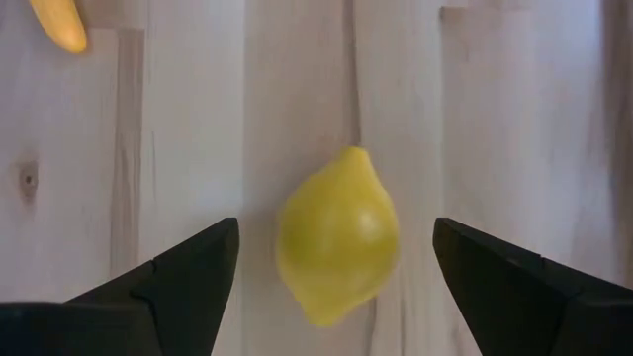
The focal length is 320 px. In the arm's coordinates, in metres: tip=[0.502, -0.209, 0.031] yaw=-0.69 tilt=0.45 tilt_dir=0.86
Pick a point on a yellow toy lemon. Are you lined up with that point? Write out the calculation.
Yellow toy lemon: pixel (337, 235)
Spot straight below the gripper: (344, 232)
Offset right in the image ≈ -0.004 m
Offset up in the image ≈ 0.000 m
Image right, in the arm's axes = (cos(yaw), sin(yaw)) = (cos(-0.69), sin(-0.69)) = (0.771, -0.637)
Image up, in the arm's axes = (-sin(yaw), cos(yaw)) = (0.637, 0.771)
Move = offset right × image right + offset up × image up = -0.004 × (0.771, -0.637) + 0.000 × (0.637, 0.771) = (-0.003, 0.003) m
Goal = tip + move = (0.502, -0.209) + (-0.003, 0.003) = (0.499, -0.206) m
Distance to move = √((-0.003)² + 0.003²) = 0.004 m
Lined up (within 0.02 m)? 0.004 < 0.02, so yes
